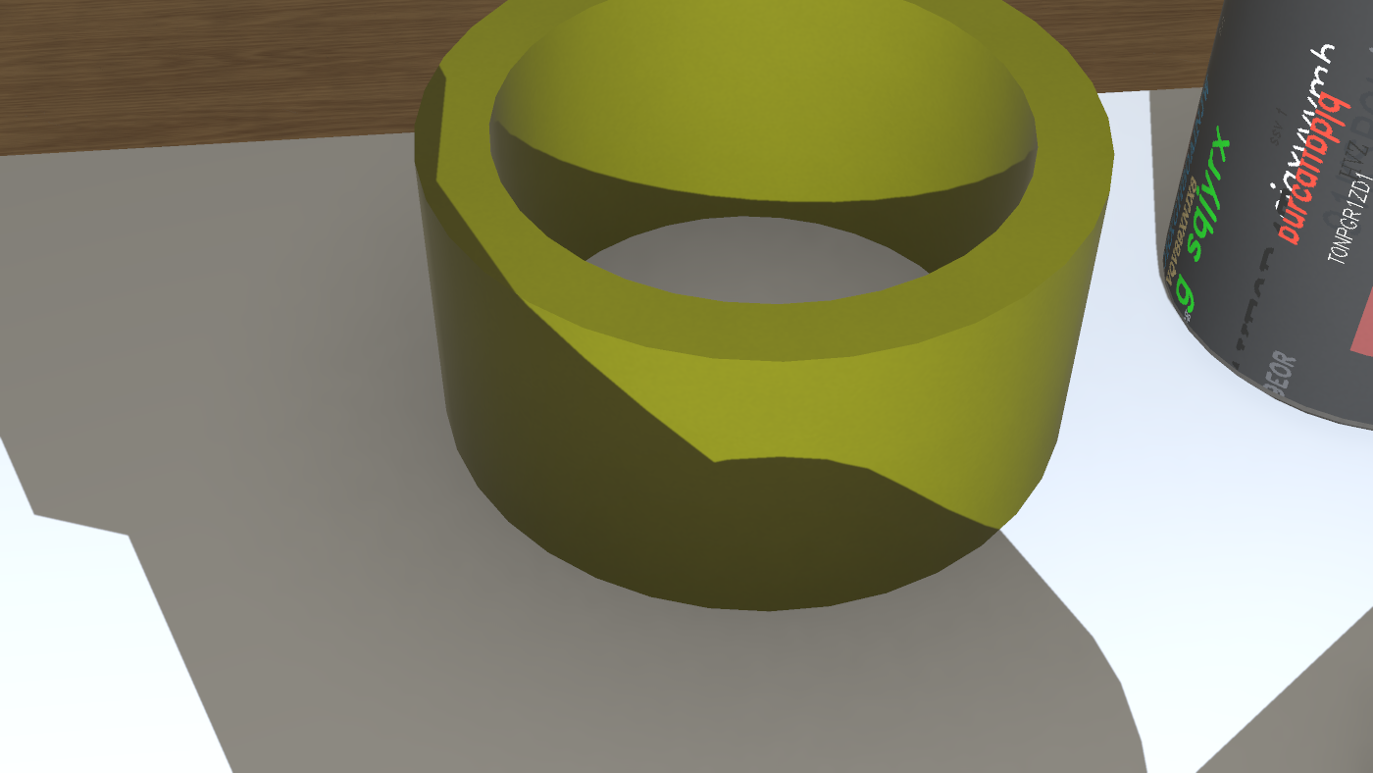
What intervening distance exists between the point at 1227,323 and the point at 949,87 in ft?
0.18

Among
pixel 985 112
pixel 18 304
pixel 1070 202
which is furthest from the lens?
pixel 18 304

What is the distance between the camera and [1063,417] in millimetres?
280

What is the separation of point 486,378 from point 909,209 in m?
0.09

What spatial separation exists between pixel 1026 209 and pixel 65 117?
4.392 feet

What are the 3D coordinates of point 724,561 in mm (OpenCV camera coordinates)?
(5, 24, 246)

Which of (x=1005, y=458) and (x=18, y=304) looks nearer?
(x=1005, y=458)

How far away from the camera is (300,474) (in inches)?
10.67

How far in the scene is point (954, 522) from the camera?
252mm

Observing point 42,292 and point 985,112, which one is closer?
point 985,112

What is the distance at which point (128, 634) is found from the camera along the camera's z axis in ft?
0.82

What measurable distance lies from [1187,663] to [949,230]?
0.08 meters

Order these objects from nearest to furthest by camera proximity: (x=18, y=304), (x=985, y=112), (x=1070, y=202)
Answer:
(x=1070, y=202) → (x=985, y=112) → (x=18, y=304)

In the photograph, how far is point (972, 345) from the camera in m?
0.23

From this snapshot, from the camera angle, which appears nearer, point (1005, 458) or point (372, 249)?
point (1005, 458)

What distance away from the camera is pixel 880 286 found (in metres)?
0.30

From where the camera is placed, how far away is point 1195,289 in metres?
0.28

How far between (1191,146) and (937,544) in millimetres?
79

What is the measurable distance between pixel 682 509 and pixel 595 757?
34 mm

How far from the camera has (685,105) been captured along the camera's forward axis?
0.971ft

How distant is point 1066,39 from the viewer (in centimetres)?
153.2

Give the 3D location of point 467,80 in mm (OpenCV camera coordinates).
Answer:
(-31, -44, 260)

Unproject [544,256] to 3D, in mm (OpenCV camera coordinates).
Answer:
(-18, -17, 233)
